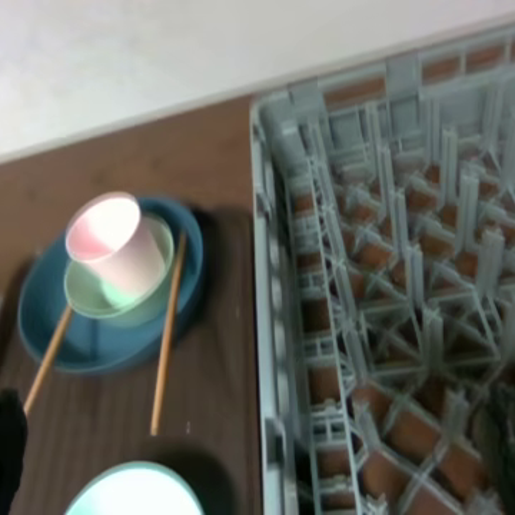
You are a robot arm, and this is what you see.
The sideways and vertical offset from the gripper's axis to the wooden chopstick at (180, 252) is 6.6 centimeters to the left and 11.9 centimeters down.
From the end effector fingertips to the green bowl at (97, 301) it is 41.0 centimeters.
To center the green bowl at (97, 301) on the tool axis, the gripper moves 15.3 centimeters to the left and 16.9 centimeters down.
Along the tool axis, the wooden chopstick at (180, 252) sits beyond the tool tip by 35.1 centimeters.
